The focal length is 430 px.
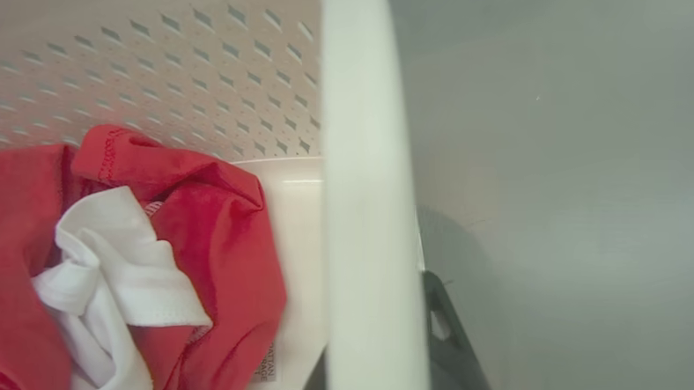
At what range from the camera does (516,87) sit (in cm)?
30.5

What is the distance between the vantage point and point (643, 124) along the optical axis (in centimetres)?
27.3

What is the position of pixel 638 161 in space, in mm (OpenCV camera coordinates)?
(188, -24, 264)

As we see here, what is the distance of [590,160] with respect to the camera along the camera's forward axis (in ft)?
0.890

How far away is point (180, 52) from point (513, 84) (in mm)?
215

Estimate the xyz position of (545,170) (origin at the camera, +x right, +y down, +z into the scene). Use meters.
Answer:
(0.130, -0.017, 0.276)

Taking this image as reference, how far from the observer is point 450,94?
12.52 inches

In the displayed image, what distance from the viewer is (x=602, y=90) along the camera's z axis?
289 millimetres

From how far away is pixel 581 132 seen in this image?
280 mm

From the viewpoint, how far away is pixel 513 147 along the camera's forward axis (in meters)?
0.287

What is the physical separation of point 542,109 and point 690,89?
0.329ft

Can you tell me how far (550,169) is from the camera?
0.275 metres

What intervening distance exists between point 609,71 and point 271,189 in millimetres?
240

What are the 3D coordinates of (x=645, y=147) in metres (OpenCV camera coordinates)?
(0.194, -0.034, 0.266)

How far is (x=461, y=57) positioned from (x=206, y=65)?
196 mm

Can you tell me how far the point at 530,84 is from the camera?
0.303 m
